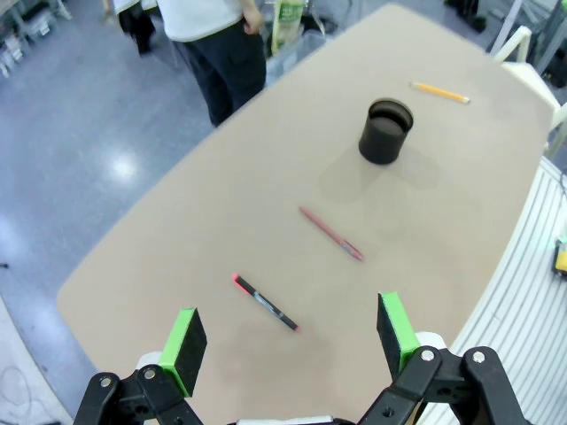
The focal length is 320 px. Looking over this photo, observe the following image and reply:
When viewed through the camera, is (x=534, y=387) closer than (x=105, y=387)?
No

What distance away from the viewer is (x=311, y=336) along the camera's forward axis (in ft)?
1.578

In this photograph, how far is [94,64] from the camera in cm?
211.0

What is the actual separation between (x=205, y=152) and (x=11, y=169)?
2282 millimetres

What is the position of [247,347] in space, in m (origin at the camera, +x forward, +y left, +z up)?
(0.477, 0.061, -0.199)

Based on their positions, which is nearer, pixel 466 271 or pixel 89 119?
pixel 466 271

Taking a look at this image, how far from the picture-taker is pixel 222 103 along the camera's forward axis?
57.37 inches

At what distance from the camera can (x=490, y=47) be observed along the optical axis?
195.2cm

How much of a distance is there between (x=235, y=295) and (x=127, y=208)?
1.368m

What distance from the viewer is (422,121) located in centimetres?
62.3

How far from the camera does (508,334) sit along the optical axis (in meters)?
0.580

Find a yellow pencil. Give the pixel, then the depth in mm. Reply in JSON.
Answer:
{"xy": [440, 91], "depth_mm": 650}

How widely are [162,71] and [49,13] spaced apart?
7.775ft

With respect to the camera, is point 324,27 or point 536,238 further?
point 324,27

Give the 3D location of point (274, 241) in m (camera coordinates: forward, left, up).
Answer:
(0.539, 0.020, -0.034)

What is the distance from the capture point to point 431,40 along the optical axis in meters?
0.730

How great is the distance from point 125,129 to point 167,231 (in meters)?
1.617

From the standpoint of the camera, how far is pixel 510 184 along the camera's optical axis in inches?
22.25
